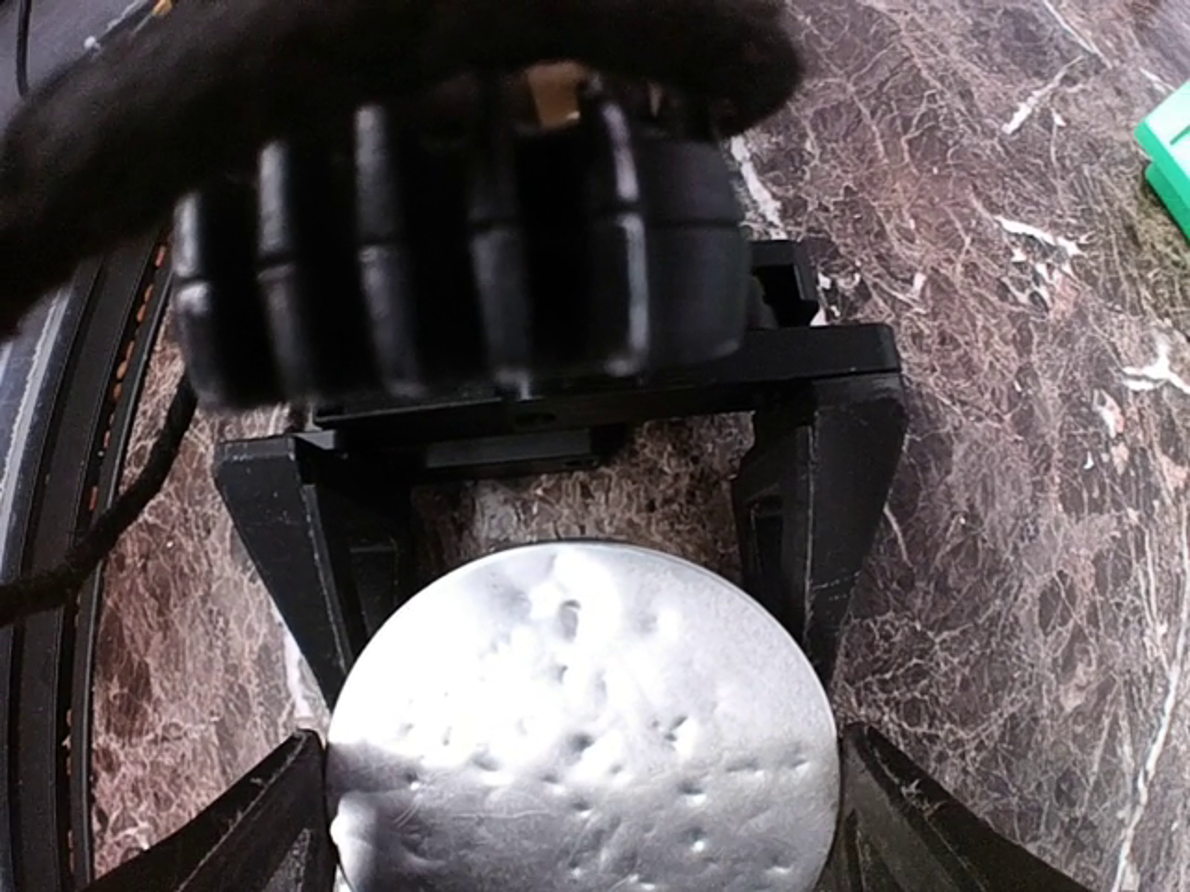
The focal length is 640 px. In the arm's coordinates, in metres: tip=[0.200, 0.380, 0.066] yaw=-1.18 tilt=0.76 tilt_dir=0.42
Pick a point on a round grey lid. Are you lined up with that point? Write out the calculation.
Round grey lid: pixel (584, 716)
Spot straight below the gripper: (580, 770)
Gap right in the picture ≈ 0.001 m
Gap up in the picture ≈ 0.010 m
Picture right, in the arm's axes = (cos(yaw), sin(yaw)) = (cos(-1.18), sin(-1.18)) = (0.381, -0.925)
Picture up, in the arm's axes = (-sin(yaw), cos(yaw)) = (0.925, 0.381)
Move = gap right × picture right + gap up × picture up = 0.001 × (0.381, -0.925) + 0.010 × (0.925, 0.381) = (0.010, 0.003) m
Target = tip + move = (0.200, 0.380) + (0.010, 0.003) = (0.210, 0.383) m
Distance to move = √(0.010² + 0.003²) = 0.010 m
Lined up (within 0.02 m)? 0.010 < 0.02, so yes
